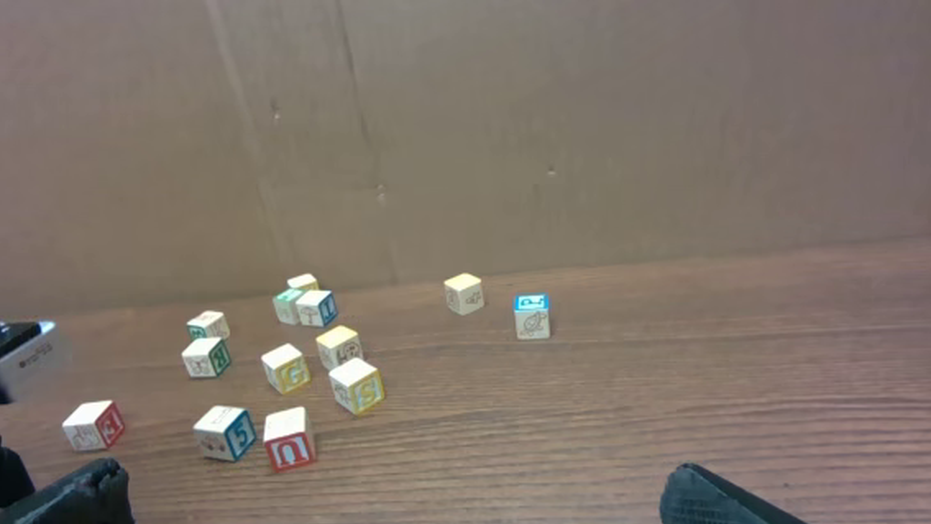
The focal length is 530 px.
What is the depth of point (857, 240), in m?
0.543
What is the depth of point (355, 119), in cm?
58.3
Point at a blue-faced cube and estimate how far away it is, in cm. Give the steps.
Location: (532, 303)
Endpoints: (532, 294), (532, 339)
Apparent size = 339 - 294 = 45 px
Physical size: about 4.1 cm
Distance = focal length * physical size / apparent size = 530 * 4.1 / 45 = 48.3 cm
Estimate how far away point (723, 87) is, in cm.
50.4
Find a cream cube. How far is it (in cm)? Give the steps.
Location: (357, 385)
Endpoints: (344, 363), (369, 407)
Apparent size = sqrt((369 - 344)^2 + (407 - 363)^2) = 51 px
Physical size: about 4.1 cm
Distance = focal length * physical size / apparent size = 530 * 4.1 / 51 = 42.6 cm
